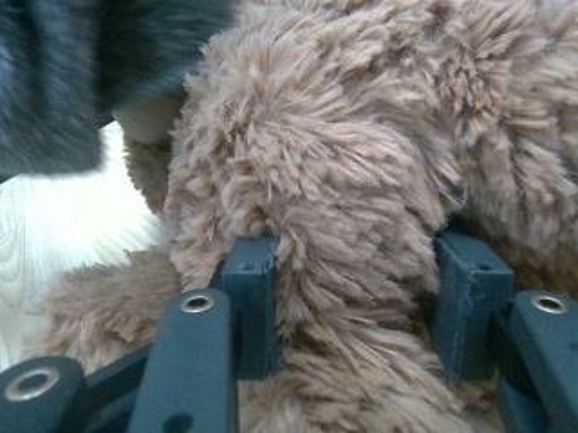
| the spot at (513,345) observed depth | 0.064 m |
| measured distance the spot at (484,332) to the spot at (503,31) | 0.059 m |
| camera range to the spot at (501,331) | 0.068 m |
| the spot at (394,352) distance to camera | 0.079 m |
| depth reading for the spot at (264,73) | 0.088 m |
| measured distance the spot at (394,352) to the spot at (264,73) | 0.066 m |
